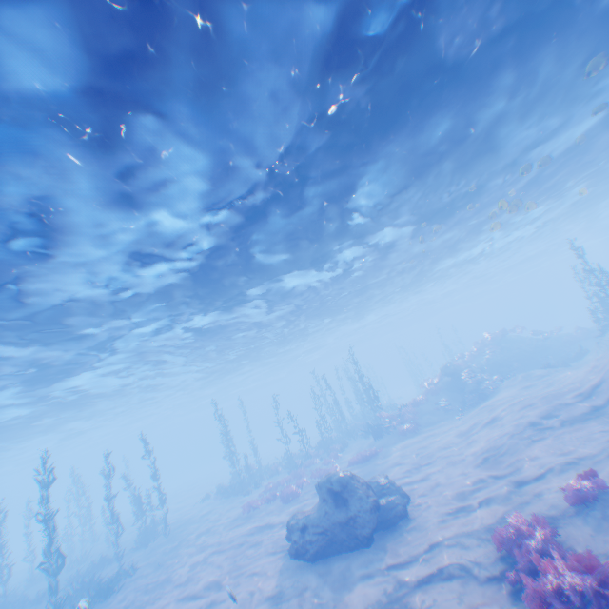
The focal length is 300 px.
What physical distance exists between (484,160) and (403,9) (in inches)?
400

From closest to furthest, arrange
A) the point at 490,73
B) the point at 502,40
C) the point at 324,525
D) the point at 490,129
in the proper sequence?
1. the point at 502,40
2. the point at 490,73
3. the point at 324,525
4. the point at 490,129

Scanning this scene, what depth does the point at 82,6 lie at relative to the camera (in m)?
5.11

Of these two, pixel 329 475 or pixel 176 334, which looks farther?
pixel 176 334

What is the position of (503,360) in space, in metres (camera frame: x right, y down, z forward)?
(19.05, 5.32, 29.09)

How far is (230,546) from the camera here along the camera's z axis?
623 inches

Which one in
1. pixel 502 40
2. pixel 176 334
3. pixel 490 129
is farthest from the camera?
pixel 176 334

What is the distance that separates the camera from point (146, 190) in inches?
357

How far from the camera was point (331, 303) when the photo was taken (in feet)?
95.7

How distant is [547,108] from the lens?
12.8 meters

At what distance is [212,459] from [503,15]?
8997cm

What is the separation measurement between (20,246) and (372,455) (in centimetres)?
2205

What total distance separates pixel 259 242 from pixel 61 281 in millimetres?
7800

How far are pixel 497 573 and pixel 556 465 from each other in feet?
16.0

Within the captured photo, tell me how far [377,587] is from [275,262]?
13571mm

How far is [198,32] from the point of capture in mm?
6031

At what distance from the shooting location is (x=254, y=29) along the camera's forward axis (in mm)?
6336

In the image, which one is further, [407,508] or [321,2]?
[407,508]

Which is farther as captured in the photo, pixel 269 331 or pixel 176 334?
pixel 269 331

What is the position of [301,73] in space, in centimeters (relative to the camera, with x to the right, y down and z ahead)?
(-8, -572, 755)

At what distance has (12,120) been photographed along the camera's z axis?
623 centimetres

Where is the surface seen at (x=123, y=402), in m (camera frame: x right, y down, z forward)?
(-21.17, 11.39, 35.56)

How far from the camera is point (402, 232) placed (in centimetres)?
1952
